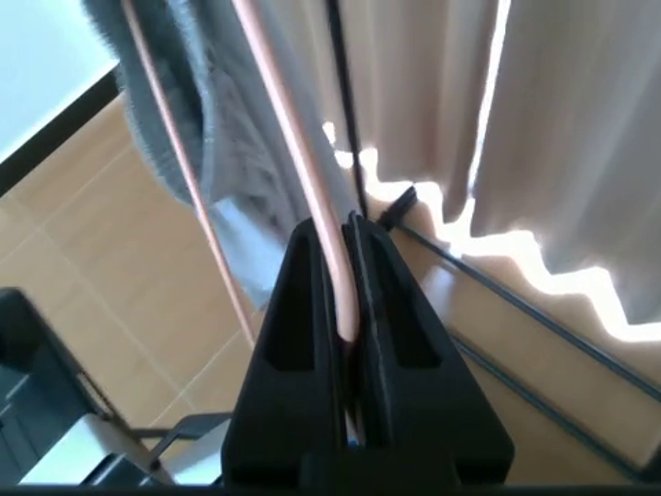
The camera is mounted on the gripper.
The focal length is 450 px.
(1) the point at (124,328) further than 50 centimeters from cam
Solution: yes
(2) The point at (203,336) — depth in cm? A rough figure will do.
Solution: 114 centimeters
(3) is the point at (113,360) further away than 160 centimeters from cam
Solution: no
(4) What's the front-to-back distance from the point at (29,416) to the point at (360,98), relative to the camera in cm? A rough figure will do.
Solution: 59 centimeters
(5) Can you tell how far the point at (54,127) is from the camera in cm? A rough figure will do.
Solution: 154 centimeters
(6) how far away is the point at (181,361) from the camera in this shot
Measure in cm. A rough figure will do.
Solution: 113 centimeters
